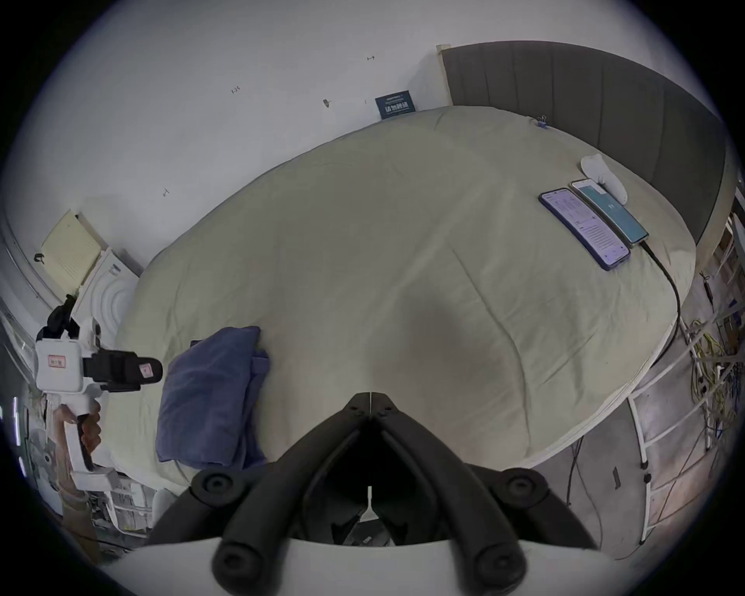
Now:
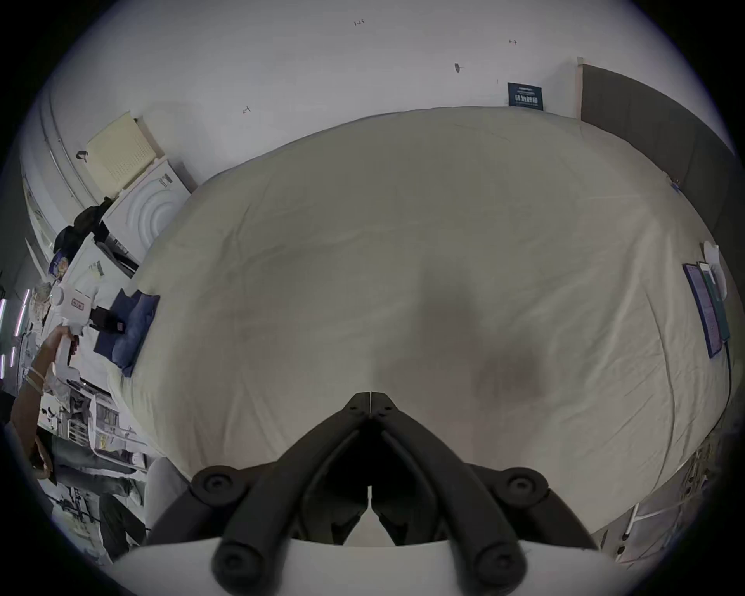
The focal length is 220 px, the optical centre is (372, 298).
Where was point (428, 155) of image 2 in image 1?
[285, 208]
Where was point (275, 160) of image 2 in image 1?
[196, 235]
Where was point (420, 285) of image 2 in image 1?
[256, 314]
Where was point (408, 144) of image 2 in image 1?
[276, 200]
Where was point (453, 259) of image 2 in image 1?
[275, 291]
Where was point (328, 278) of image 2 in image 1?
[218, 324]
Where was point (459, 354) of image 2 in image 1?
[271, 348]
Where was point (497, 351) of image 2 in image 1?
[291, 341]
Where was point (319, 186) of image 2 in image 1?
[217, 258]
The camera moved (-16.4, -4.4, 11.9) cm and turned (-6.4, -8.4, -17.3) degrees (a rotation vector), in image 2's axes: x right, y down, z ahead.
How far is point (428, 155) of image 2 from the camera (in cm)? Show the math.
Match in image 1: (285, 208)
Lens distortion: too large to triangulate
Estimated depth ≈ 34.7 cm
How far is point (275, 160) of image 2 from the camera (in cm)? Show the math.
Match in image 1: (196, 235)
Lens distortion: too large to triangulate
Estimated depth ≈ 63.4 cm
